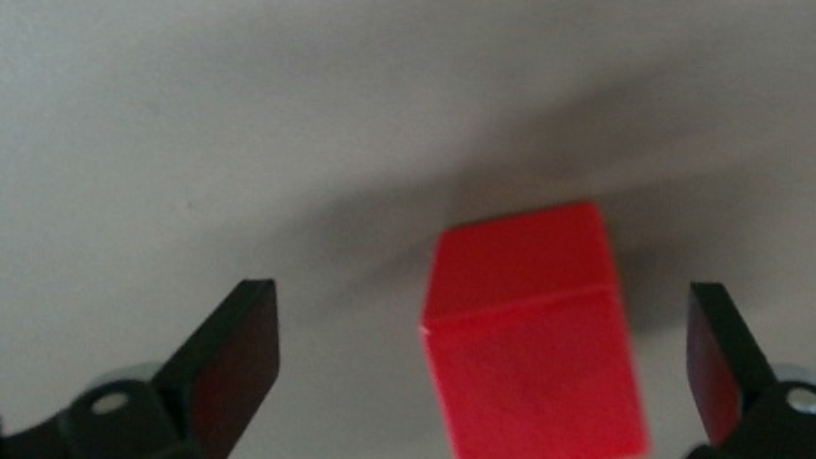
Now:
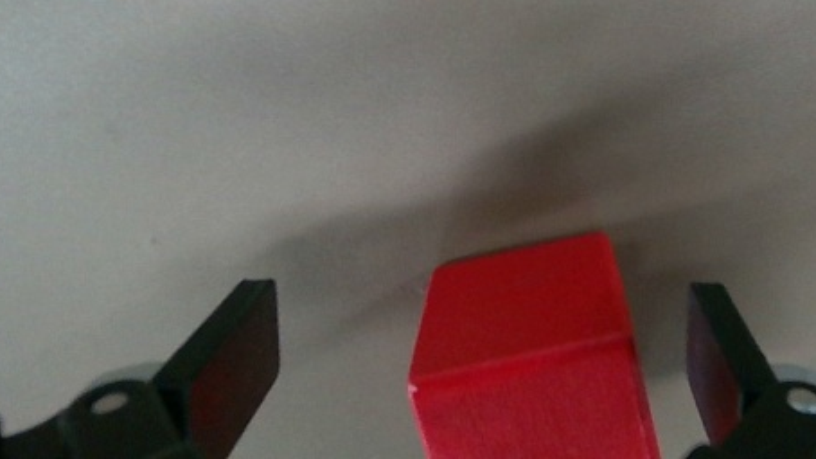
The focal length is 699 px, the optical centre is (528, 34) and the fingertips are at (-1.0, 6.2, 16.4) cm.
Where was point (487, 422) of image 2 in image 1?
[490, 360]
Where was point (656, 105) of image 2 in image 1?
[650, 86]
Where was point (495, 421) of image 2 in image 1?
[497, 360]
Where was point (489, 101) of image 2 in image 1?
[495, 82]
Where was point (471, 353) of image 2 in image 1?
[477, 300]
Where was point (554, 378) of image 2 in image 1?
[548, 323]
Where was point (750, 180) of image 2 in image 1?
[737, 154]
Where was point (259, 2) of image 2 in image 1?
out of view
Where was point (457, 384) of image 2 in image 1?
[464, 327]
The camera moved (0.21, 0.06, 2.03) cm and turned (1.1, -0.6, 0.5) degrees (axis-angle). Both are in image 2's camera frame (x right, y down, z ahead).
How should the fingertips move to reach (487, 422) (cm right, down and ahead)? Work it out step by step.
Same point in image 1: (490, 360)
Lens distortion: small
Corrected for the turn = (490, 360) rotated by (-1.1, 0.6, -0.5) degrees = (500, 377)
Parallax in y = 377 − 422 = -45 px
Pixels from centre = 377 − 34 = 343 px
Depth = (focal length × move down − pixels from centre × move ahead) / parallax = (699 × 0.06 − 343 × 2.03) / (-45) = (41.94 − 696.29) / (-45) = -654.35 / (-45) = 14.5 cm
Right of the camera = (x − centre x) × depth / focal length = (487 − 528) × 14.5 / 699 = -0.9 cm
Down from the camera = (y − centre y) × depth / focal length = (422 − 34) × 14.5 / 699 = 8.0 cm
Offset = (right, down, depth) − fingertips = (-0.9, 8.0, 14.5) − (-1.0, 6.2, 16.4) = (0.1, 1.8, -1.9) cm
Is that point where the fingertips would close? maybe
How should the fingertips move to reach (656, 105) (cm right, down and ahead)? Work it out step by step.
Same point in image 1: (650, 86)
Lens distortion: small
Corrected for the turn = (650, 86) rotated by (-1.1, 0.6, -0.5) degrees = (658, 99)
Parallax in y = 99 − 105 = -6 px, too small to triangulate
Depth by eye ≈ 18.1 cm
Right of the camera = (x − centre x) × depth / focal length = (656 − 528) × 18.1 / 699 = 3.3 cm
Down from the camera = (y − centre y) × depth / focal length = (105 − 34) × 18.1 / 699 = 1.8 cm
Offset = (right, down, depth) − fingertips = (3.3, 1.8, 18.1) − (-1.0, 6.2, 16.4) = (4.3, -4.4, 1.7) cm
Is that point where the fingertips would close? no
